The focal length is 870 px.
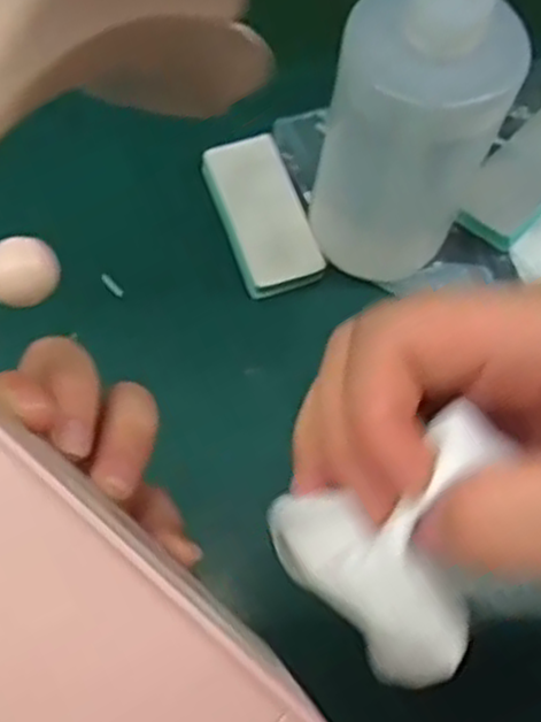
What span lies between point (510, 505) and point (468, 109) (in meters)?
0.219

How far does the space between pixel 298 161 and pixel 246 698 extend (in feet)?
1.251

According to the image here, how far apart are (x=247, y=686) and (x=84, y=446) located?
116mm

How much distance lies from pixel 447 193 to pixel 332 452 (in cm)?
23.9

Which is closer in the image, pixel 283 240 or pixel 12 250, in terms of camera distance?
pixel 12 250

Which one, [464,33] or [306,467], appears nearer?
[306,467]

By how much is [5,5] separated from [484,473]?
162 mm

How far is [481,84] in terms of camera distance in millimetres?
365

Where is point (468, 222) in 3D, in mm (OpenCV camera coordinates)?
(105, -74, 470)

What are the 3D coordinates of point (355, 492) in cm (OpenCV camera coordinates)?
(2.2, 3.4, 22.6)

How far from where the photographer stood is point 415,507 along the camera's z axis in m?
0.212

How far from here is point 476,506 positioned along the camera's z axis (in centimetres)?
20.9

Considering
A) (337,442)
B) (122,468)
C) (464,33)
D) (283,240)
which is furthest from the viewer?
(283,240)

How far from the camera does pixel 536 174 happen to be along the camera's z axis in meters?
0.475

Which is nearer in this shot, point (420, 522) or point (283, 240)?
point (420, 522)

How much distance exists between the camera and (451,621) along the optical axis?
0.697 ft

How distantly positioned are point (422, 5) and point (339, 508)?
0.704ft

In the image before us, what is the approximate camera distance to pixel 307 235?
1.520 ft

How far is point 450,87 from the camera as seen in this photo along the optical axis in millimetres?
363

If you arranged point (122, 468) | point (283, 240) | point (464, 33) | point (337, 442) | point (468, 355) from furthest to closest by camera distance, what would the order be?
point (283, 240)
point (464, 33)
point (122, 468)
point (337, 442)
point (468, 355)

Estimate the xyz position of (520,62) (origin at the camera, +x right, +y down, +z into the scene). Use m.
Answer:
(0.102, -0.122, 0.362)

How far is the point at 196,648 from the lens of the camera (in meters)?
0.165

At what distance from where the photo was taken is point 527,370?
20.3 cm
